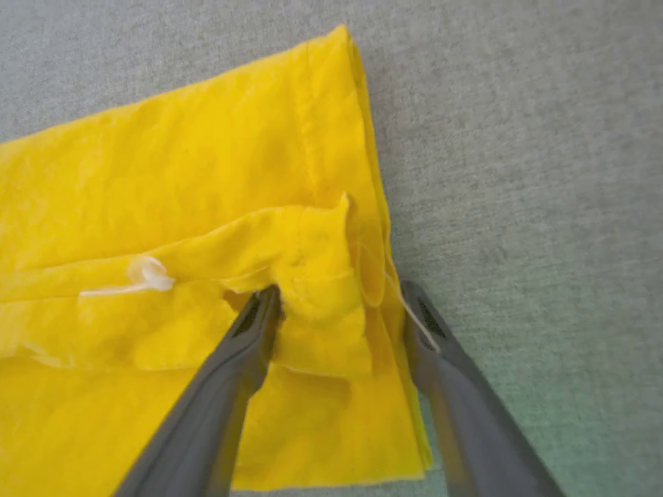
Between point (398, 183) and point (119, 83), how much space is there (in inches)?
4.40

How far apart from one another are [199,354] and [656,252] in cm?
12.6

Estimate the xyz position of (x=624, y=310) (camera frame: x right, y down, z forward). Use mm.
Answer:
(72, 15, 81)

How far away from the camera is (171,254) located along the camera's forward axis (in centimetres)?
10.1

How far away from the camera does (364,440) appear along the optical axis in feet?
0.311

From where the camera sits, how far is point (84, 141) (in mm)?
115

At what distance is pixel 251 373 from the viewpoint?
0.082 meters

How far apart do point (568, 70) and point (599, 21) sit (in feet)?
0.058

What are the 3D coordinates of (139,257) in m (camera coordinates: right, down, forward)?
(-0.058, 0.003, 0.104)

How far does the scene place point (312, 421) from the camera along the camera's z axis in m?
0.098

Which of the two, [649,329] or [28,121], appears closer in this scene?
[649,329]

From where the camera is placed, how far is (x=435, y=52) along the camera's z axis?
0.324ft

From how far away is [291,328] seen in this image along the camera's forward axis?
0.311 ft

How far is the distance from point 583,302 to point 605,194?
0.028 m

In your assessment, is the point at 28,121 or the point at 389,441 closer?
the point at 389,441

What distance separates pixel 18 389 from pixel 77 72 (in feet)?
0.401

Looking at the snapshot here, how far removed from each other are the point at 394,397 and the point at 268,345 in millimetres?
37

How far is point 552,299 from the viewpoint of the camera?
0.085m

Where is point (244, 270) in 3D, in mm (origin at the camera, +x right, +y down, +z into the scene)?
(-25, 6, 98)

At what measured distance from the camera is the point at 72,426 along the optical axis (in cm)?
11.3

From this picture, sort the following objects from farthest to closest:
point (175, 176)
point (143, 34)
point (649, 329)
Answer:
point (143, 34) > point (175, 176) > point (649, 329)

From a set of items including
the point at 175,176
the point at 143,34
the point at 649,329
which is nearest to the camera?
the point at 649,329
